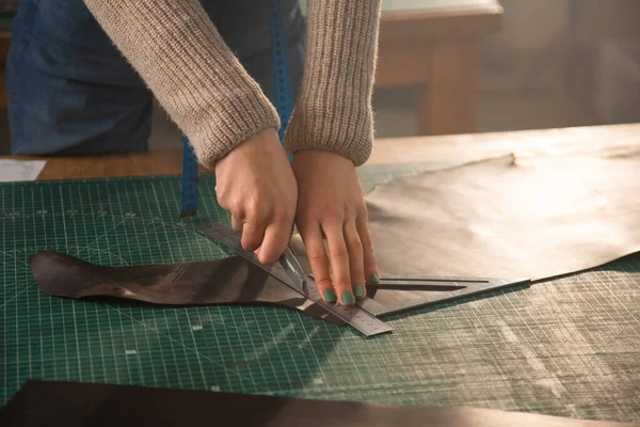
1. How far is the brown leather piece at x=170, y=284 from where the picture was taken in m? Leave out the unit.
1.35
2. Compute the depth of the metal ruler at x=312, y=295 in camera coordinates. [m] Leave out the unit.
1.34
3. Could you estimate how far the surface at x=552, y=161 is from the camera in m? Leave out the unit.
1.71
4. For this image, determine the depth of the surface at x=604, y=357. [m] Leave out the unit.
1.24
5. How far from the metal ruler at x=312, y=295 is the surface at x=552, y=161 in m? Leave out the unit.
0.52
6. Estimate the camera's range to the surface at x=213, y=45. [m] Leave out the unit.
1.31
